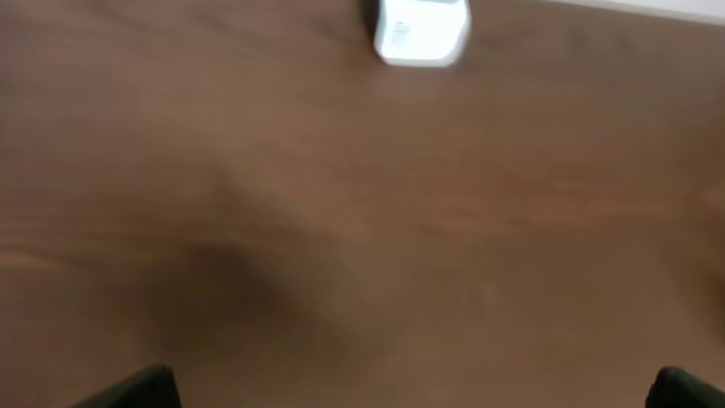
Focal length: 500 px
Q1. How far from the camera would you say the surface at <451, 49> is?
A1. roughly 19.7 in

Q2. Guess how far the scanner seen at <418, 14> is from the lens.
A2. roughly 18.2 in

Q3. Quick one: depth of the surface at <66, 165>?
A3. roughly 14.2 in

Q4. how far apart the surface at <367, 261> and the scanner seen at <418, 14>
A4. roughly 9.5 in

